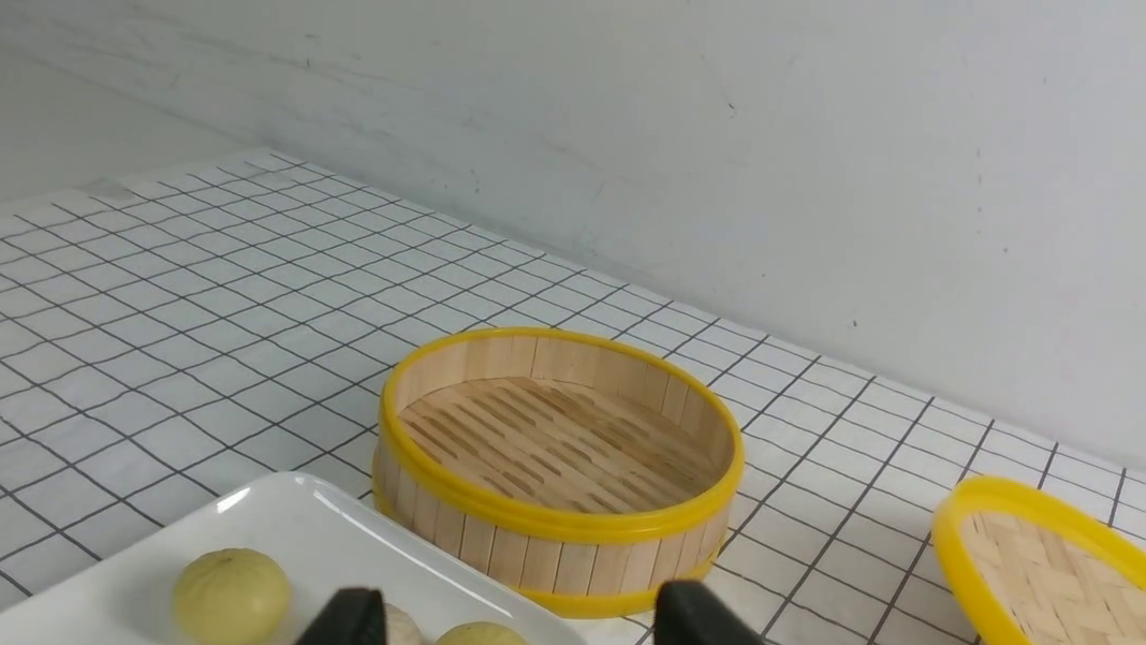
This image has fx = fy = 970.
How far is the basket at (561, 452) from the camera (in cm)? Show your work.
Real size ≈ 22.3 cm
Edges: (389, 376), (721, 542)
Apparent size = √((721 − 389)² + (542 − 376)²) = 371 px
Distance = focal length × real size ÷ apparent size = 970 × 22.3 ÷ 371 = 58.3 cm
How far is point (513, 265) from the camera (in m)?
0.980
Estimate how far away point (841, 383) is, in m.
0.822
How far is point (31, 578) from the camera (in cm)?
51.4
